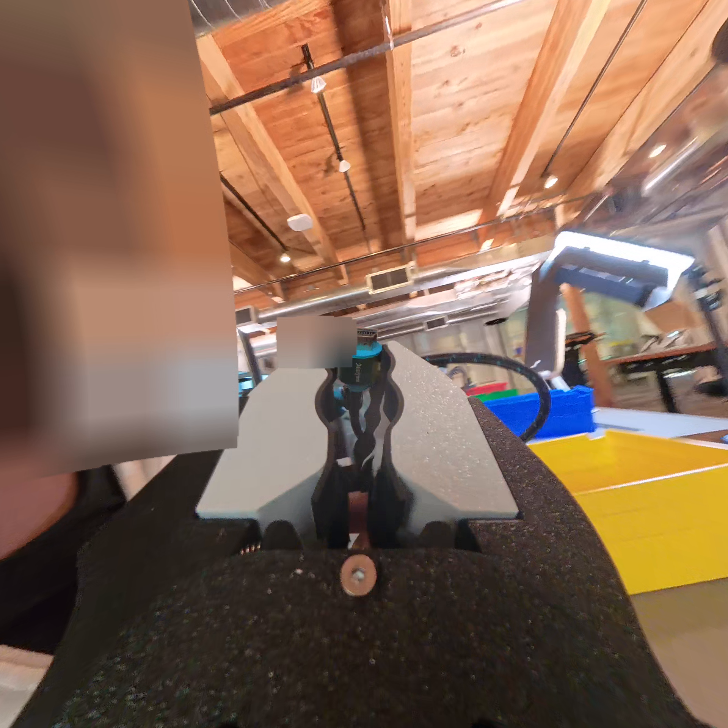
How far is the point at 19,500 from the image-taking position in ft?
0.660

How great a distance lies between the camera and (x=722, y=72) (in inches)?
103.64

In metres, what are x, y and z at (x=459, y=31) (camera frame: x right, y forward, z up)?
(0.702, 2.240, 2.440)

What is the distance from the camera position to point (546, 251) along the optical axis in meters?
4.629

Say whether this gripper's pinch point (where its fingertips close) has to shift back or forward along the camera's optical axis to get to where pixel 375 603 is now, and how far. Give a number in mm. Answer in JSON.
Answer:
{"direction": "back", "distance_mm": 98}

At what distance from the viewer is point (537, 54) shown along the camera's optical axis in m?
2.522

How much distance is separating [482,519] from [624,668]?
26 millimetres

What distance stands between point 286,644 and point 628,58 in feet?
14.735

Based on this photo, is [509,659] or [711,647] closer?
[509,659]

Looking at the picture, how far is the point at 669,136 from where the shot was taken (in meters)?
3.500

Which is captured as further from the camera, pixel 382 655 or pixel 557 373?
pixel 557 373

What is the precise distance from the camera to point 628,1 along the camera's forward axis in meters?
2.273

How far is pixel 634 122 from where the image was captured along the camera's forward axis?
3.220m

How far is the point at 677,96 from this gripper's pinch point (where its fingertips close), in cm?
454.0

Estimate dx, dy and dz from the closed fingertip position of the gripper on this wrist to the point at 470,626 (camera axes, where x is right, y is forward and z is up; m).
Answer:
(0.017, -0.100, -0.046)

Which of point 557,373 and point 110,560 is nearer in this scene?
point 110,560

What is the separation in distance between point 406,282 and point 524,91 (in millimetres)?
2506

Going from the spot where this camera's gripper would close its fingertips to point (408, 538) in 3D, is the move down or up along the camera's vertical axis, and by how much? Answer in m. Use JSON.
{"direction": "down", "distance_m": 0.057}

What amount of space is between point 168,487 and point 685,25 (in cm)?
461.1

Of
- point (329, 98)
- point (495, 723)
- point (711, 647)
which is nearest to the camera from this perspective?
point (495, 723)

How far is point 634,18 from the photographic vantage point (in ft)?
7.750

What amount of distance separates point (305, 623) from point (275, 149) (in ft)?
11.586

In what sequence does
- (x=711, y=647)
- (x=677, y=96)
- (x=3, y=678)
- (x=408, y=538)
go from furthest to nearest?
(x=677, y=96) > (x=711, y=647) > (x=3, y=678) > (x=408, y=538)

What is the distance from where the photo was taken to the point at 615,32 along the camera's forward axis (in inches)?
97.07

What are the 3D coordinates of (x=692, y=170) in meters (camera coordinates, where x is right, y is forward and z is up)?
(3.921, 3.650, 2.308)

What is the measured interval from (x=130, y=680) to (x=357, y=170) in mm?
3974

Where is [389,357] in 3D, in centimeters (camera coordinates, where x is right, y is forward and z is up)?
(1.0, 11.6, 0.3)
